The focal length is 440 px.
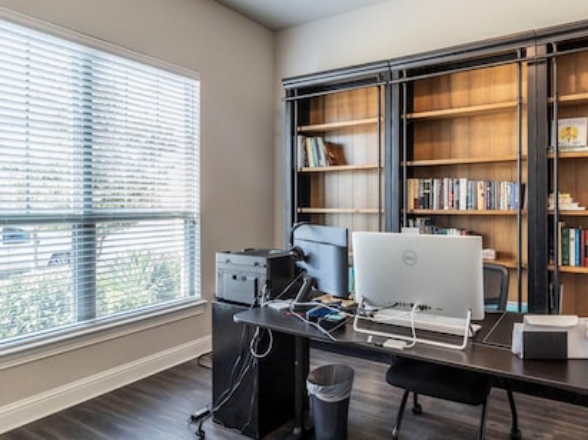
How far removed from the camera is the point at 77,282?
2851 millimetres

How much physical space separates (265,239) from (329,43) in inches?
74.7

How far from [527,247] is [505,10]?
1.70 meters

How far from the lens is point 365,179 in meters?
3.71

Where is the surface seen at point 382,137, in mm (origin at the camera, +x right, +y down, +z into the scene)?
(698, -643, 3338)

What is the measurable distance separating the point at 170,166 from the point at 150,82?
624mm

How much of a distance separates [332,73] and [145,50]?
4.59 feet

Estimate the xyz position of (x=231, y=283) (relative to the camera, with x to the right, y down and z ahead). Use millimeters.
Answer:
(-341, 352, 2460)

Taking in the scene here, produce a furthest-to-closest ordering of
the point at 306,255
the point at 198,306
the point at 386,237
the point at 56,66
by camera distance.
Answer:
the point at 198,306 > the point at 56,66 > the point at 306,255 > the point at 386,237

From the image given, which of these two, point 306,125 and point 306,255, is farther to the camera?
point 306,125

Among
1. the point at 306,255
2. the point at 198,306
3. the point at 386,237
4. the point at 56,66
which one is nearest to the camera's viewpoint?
the point at 386,237

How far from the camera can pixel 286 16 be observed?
12.8 feet

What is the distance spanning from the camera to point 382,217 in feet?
11.1

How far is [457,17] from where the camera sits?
126 inches

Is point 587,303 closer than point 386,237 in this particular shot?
No

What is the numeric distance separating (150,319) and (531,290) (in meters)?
2.60

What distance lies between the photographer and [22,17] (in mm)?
2510

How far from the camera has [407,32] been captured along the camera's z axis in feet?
11.3

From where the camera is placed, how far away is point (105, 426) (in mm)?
2480

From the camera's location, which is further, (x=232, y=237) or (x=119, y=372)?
(x=232, y=237)

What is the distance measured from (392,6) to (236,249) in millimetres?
2448

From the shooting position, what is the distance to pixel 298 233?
7.33ft

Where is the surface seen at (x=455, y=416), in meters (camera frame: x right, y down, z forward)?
(0.92, 1.11, 2.41)
